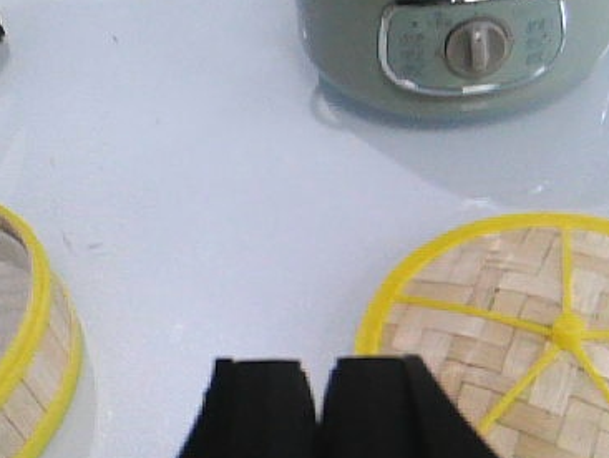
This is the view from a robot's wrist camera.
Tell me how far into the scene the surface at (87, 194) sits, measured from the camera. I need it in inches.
23
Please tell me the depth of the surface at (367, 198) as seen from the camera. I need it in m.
0.56
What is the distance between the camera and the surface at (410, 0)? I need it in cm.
51
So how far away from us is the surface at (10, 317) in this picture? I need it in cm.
48
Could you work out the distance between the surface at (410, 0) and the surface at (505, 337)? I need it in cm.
22
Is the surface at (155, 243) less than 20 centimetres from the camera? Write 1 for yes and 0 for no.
0
